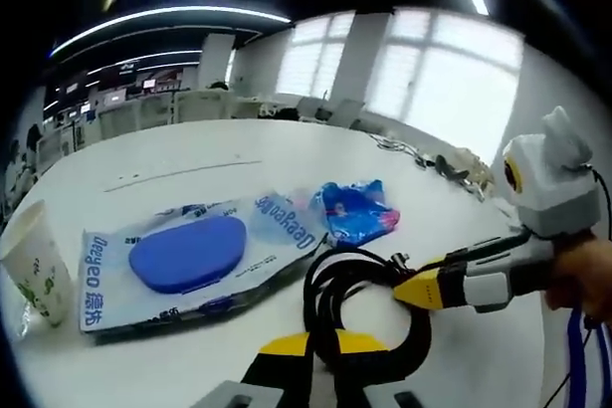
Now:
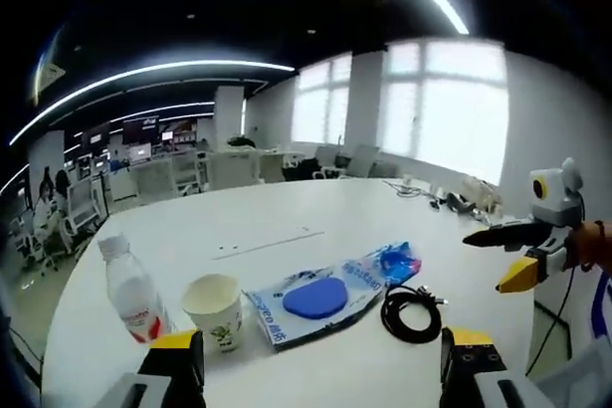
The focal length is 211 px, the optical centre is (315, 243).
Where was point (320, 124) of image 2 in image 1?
[308, 78]
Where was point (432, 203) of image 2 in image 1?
[417, 161]
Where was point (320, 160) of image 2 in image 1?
[301, 111]
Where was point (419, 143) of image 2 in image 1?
[411, 108]
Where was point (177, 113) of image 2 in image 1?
[163, 62]
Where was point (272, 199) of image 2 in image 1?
[219, 130]
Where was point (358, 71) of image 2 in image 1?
[359, 29]
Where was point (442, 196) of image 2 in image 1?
[430, 159]
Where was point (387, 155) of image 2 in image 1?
[373, 115]
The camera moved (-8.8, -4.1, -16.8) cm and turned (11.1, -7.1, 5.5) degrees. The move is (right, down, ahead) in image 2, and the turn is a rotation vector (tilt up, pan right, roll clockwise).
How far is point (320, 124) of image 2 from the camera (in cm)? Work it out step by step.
Same point in image 1: (308, 78)
Lens distortion: too large to triangulate
Depth by eye ~ 352.7 cm
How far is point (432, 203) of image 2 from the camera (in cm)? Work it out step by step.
Same point in image 1: (417, 161)
Lens distortion: too large to triangulate
Depth by eye ~ 96.7 cm
